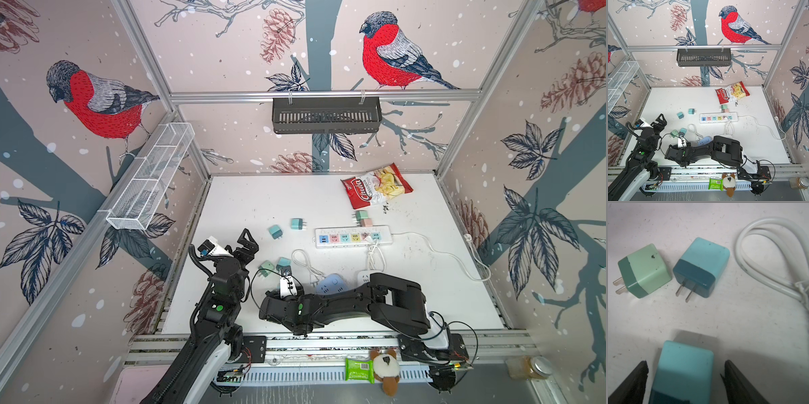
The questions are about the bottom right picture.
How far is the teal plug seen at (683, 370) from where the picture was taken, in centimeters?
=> Maybe 7.9 cm.
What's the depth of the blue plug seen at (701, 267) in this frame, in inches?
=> Close to 4.1 in.
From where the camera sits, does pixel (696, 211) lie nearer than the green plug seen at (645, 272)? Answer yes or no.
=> no
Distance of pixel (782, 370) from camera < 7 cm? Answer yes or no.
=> no
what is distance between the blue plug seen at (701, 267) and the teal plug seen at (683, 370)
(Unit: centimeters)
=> The distance is about 8.0 cm.
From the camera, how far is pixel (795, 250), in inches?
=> Depth: 5.6 in.
